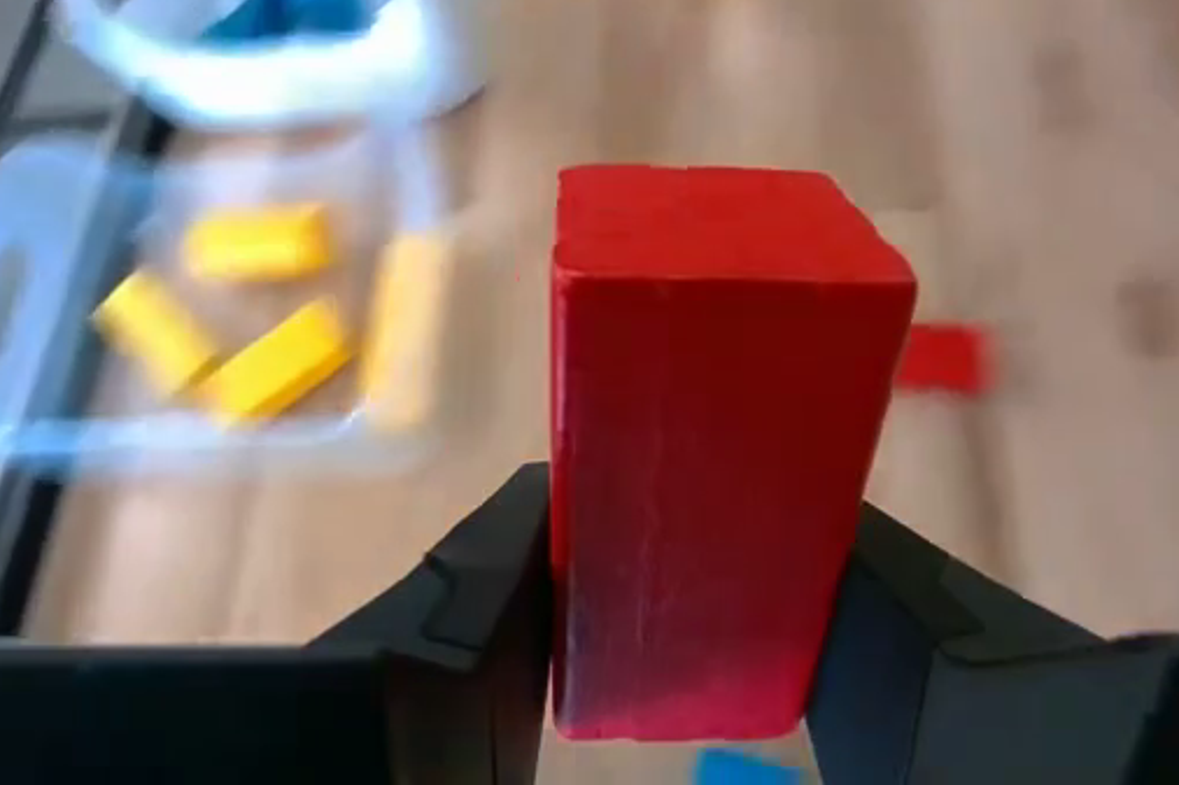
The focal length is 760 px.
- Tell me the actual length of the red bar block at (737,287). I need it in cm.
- 6.5 centimeters
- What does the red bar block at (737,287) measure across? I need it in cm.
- 2.9 centimeters
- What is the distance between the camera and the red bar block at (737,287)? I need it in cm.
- 6.0 centimeters
